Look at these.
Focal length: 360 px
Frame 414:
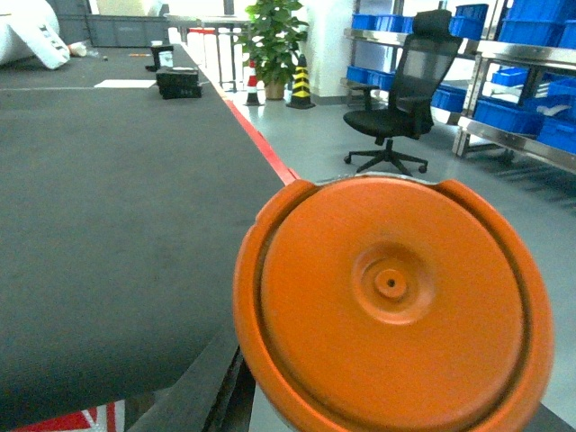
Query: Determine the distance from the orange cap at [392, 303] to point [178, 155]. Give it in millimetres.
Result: 821
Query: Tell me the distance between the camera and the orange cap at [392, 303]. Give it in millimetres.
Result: 65
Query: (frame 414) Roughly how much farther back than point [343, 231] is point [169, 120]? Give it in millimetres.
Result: 975
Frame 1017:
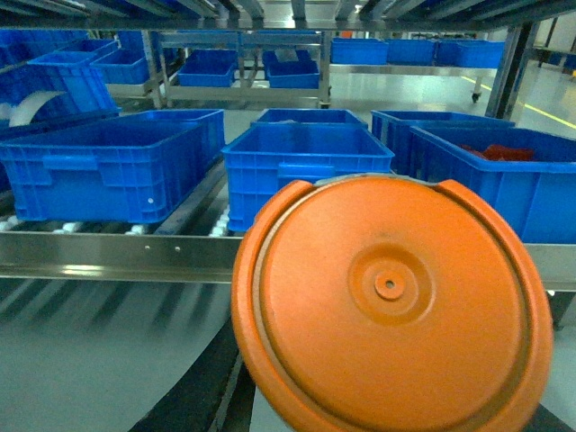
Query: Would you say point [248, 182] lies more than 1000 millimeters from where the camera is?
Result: nope
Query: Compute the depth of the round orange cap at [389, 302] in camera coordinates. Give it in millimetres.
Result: 67
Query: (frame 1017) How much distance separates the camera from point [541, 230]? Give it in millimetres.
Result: 676
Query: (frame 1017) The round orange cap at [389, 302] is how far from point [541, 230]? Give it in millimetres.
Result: 755
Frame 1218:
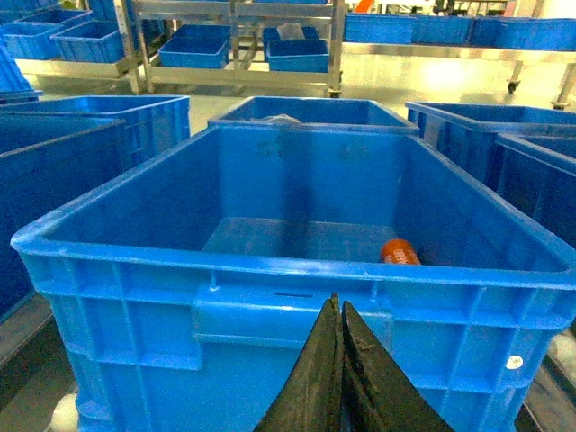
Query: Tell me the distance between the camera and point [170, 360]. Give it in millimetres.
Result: 217
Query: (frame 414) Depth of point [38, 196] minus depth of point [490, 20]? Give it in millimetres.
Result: -1982
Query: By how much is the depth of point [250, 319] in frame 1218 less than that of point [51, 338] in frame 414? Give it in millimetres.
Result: 182
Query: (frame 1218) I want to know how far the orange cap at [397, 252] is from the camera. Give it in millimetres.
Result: 454
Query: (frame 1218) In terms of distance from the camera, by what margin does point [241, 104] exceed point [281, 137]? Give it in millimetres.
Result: 270
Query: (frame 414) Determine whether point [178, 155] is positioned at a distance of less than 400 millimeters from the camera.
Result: nope
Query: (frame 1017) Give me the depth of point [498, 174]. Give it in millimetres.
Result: 632
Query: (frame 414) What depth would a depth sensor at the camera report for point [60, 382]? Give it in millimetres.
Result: 347
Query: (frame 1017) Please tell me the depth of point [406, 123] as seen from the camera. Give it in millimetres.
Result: 1052
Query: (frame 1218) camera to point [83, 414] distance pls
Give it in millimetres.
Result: 242
